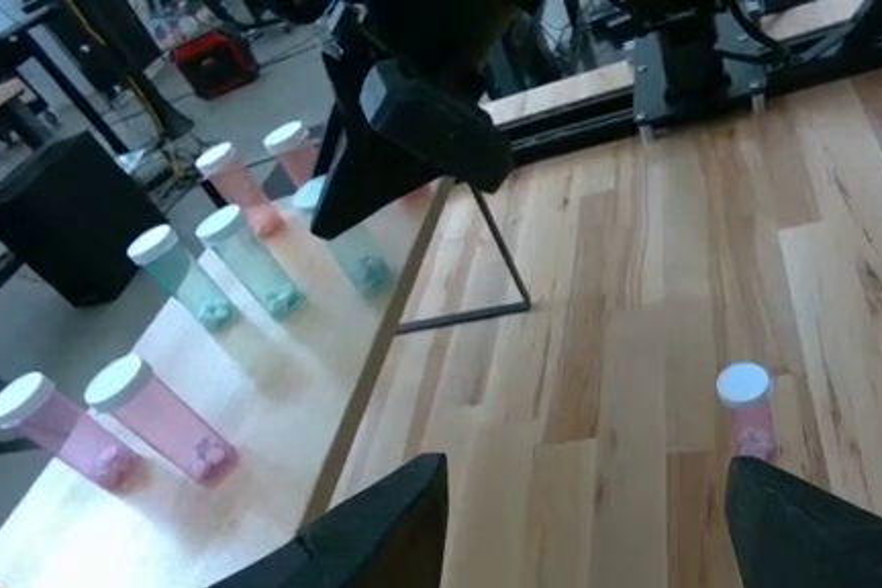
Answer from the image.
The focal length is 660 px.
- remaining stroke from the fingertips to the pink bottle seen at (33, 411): 17 cm
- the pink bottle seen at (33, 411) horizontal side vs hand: left
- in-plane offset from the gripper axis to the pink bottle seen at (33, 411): left 24 cm / down 6 cm
